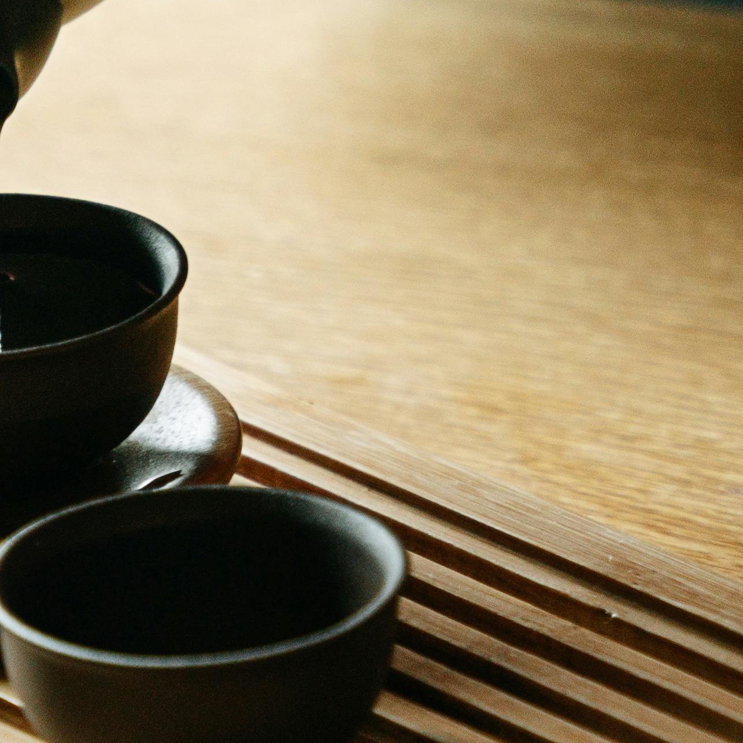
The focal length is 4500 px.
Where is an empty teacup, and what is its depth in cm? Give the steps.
Position in the image: (199, 632)
Endpoints: (3, 644), (392, 623)
Size in the image = sqrt((392 - 3)^2 + (644 - 623)^2) = 390 px
Physical size ≈ 5.6 cm
Distance from the camera = focal length * physical size / size in the image = 4500 * 5.6 / 390 = 64.6 cm
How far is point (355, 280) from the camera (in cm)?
82.8
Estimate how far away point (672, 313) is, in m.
0.811
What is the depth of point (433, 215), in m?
0.859
